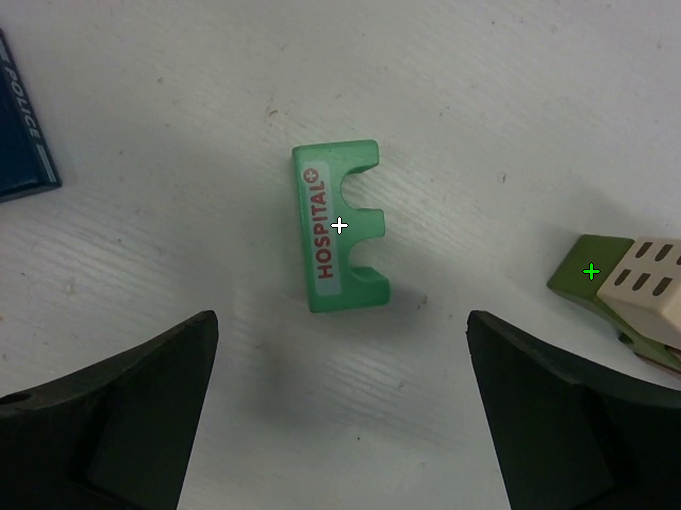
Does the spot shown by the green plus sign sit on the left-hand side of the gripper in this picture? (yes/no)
no
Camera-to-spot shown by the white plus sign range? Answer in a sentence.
It's roughly 14.4 cm from the lens.
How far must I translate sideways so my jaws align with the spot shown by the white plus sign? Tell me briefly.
0.2 cm to the left, approximately.
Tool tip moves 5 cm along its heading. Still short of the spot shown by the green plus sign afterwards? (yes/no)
no
